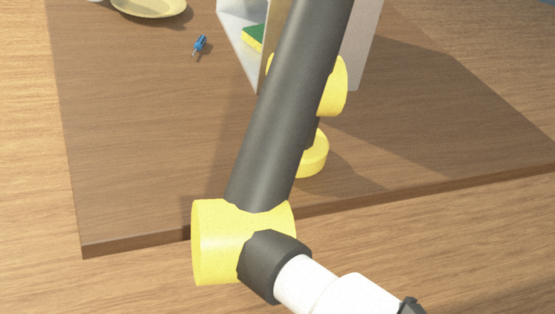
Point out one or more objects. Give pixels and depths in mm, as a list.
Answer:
- screwdriver (199, 44): 1017 mm

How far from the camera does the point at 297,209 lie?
2.412 feet

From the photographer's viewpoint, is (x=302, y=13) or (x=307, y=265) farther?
(x=302, y=13)

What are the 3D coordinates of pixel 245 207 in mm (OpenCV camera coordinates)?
(-32, 49, 518)

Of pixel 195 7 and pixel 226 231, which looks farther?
pixel 195 7

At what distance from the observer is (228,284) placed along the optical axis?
1.550 m

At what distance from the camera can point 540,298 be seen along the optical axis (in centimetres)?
170.0

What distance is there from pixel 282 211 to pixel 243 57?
0.558 metres

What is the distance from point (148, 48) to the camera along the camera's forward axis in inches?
39.56

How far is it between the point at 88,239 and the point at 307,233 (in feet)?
3.900

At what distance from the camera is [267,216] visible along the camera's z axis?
51.7 centimetres

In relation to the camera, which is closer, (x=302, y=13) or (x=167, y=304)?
(x=302, y=13)

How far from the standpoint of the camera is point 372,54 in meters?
1.135

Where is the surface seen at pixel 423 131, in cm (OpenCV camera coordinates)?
(25.8, -4.5, 92.9)

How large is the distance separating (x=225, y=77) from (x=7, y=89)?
1.520 m

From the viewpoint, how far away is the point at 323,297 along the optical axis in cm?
44.1

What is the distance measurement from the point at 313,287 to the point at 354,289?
0.039 m

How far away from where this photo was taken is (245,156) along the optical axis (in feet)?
1.755
